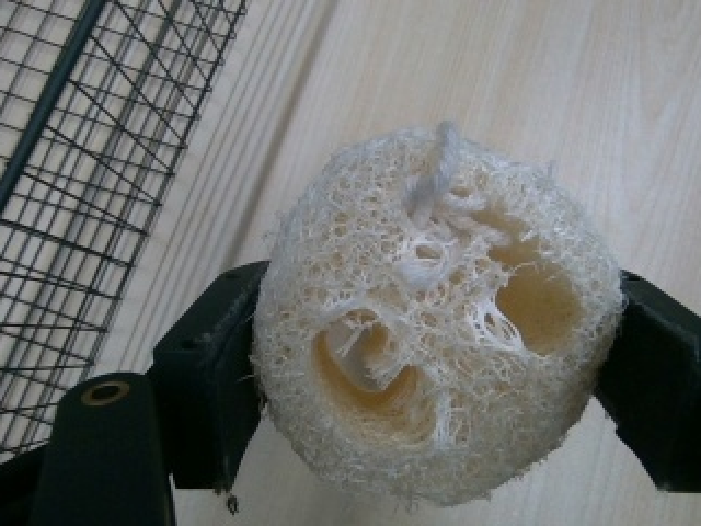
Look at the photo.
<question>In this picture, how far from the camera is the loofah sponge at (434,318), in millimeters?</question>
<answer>The range from the camera to the loofah sponge at (434,318) is 72 mm.</answer>
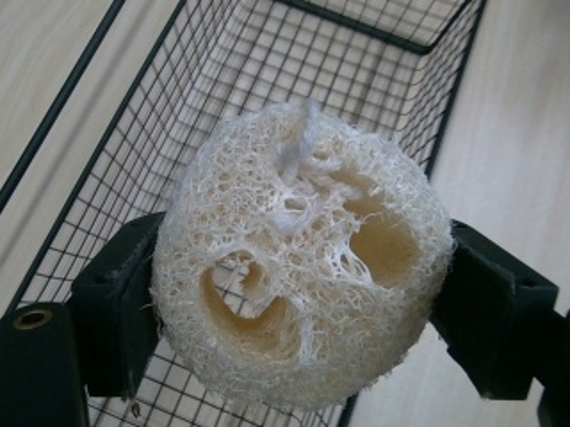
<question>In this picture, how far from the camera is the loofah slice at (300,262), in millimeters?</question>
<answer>The range from the camera to the loofah slice at (300,262) is 73 mm.</answer>
